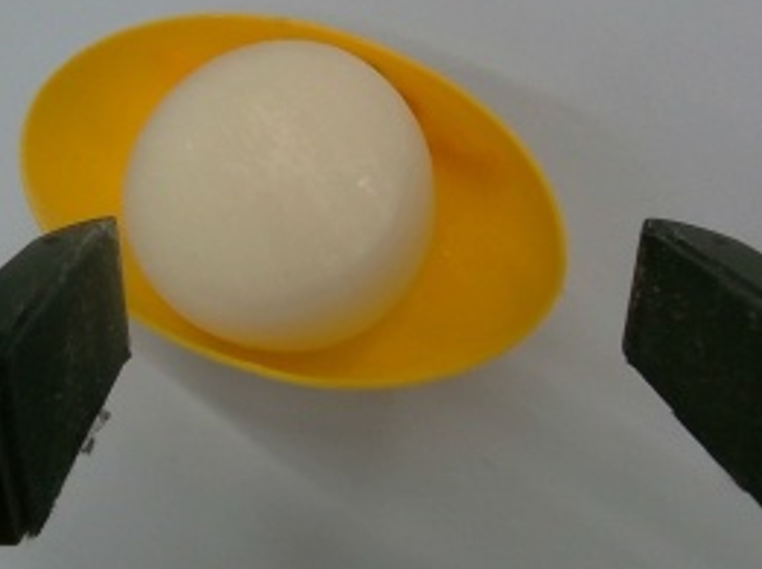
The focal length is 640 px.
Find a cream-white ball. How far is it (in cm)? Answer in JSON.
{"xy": [278, 223], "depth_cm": 12.2}
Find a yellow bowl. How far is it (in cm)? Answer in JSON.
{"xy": [489, 284], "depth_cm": 13.8}
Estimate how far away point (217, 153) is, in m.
0.13
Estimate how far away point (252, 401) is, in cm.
17.3
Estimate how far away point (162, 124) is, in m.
0.14
